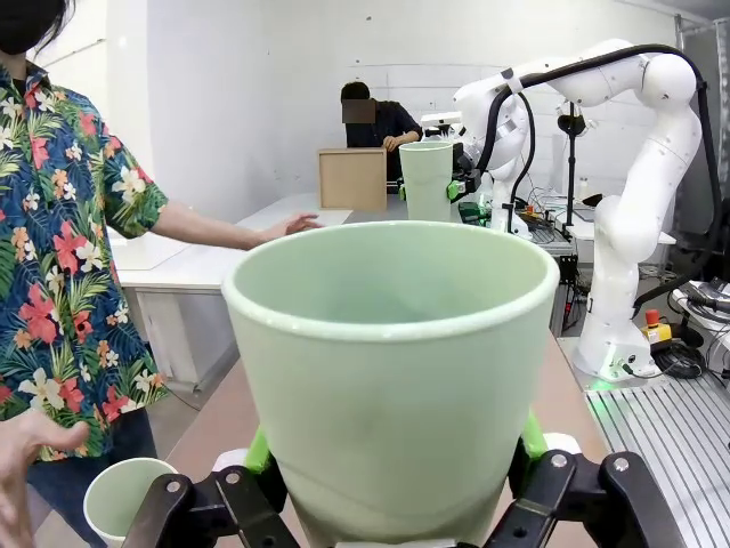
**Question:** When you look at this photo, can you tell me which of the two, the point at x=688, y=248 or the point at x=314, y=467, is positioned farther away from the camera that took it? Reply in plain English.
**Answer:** The point at x=688, y=248 is farther.

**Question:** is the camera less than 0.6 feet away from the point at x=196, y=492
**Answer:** yes

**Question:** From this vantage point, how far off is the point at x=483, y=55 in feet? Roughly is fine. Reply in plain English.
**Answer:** Somewhere near 10 feet.

